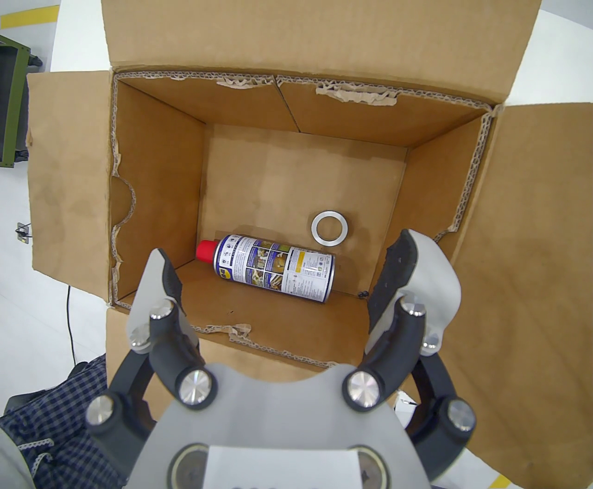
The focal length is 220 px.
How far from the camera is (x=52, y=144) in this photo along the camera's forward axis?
205mm

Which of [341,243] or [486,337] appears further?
[341,243]

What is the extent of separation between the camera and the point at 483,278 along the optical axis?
14.0 centimetres

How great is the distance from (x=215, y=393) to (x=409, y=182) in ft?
0.934

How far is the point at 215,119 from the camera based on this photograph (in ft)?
0.962

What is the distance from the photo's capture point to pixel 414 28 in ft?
0.395

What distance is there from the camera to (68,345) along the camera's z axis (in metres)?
1.192

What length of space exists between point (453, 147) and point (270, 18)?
16.6cm

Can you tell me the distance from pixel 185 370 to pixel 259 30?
193 mm

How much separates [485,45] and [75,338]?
1.839m

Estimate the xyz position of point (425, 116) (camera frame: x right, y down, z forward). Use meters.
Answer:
(0.107, -0.093, 0.166)

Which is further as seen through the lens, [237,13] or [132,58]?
[132,58]

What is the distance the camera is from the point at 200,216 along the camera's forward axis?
0.349 m

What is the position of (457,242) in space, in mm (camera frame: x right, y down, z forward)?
(122, 6, 153)

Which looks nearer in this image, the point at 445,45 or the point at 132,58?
the point at 445,45

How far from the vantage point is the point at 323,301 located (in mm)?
281

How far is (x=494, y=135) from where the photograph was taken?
5.29 inches

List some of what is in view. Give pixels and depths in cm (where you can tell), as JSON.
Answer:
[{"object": "blue-and-white spray can", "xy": [273, 267], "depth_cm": 27.9}, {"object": "silver ring", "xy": [329, 228]}]
